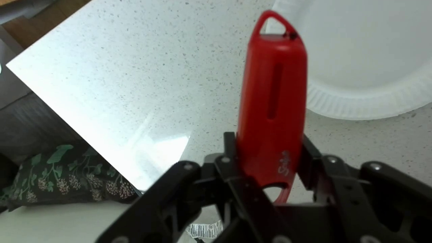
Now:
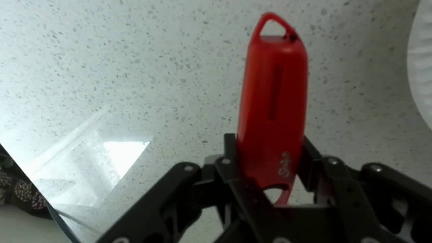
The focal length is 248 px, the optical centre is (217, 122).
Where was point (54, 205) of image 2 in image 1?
[137, 187]
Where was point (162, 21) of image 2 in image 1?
[170, 81]
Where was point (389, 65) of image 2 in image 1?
hidden
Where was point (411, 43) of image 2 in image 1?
hidden
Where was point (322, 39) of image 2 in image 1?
[241, 75]
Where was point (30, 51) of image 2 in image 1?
[112, 106]
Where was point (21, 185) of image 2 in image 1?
[109, 184]
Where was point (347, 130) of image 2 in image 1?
hidden
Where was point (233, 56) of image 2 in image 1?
[206, 89]
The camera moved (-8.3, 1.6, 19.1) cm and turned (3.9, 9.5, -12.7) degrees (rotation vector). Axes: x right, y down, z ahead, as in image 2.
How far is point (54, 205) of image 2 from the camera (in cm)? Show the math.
Same point in image 1: (137, 187)
Lens distortion: small
Corrected for the turn = (137, 187) rotated by (-3.9, -9.5, 12.7) degrees = (71, 185)
Shift in y = 185 - 205 = -20 px
Pixels from centre = 185 - 122 = 63 px
Depth = (focal length · move down - pixels from centre · move ahead) / shift = (248 · 1.6 - 63 · 19.1) / (-20) = (396.8 - 1203.3) / (-20) = -806.5 / (-20) = 40.3 cm
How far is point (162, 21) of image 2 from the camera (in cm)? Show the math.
Same point in image 1: (170, 81)
Lens distortion: small
Corrected for the turn = (170, 81) rotated by (-3.9, -9.5, 12.7) degrees = (136, 82)
Shift in y = 82 - 21 = 61 px
Pixels from centre = 82 - 122 = -40 px
Depth = (focal length · move down - pixels from centre · move ahead) / shift = (248 · 1.6 - (-40) · 19.1) / 61 = (396.8 - (-764)) / 61 = 1160.8 / 61 = 19.0 cm
